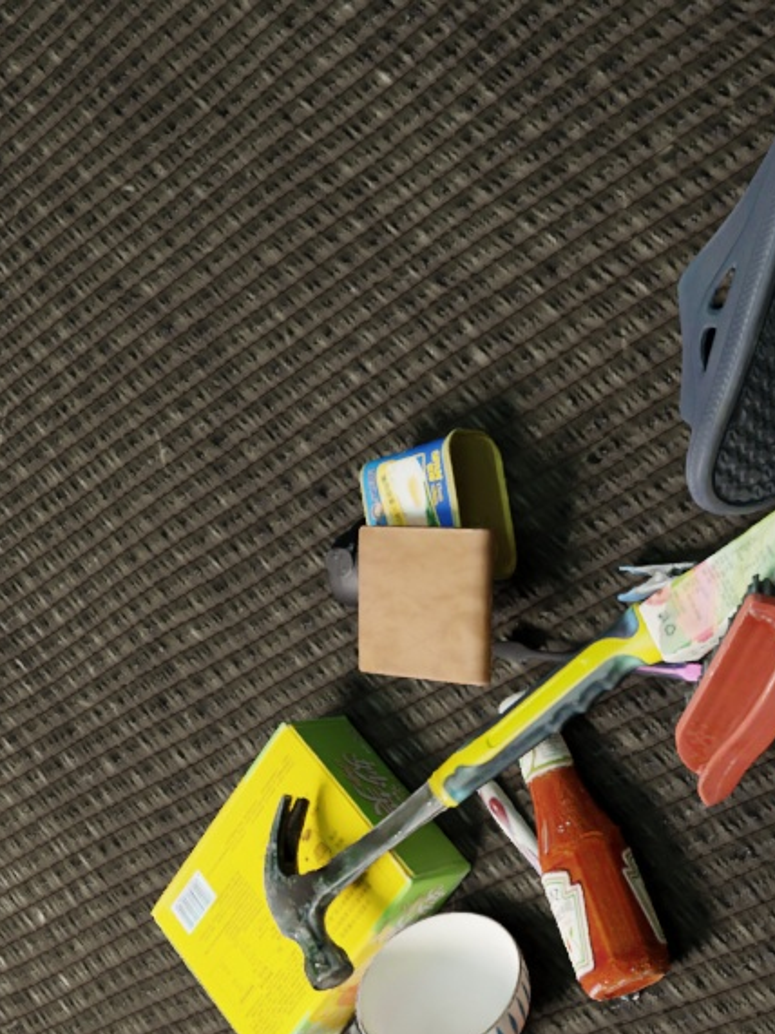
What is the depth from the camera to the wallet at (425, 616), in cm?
108.5
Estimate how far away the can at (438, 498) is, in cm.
112.4
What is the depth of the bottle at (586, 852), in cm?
107.8
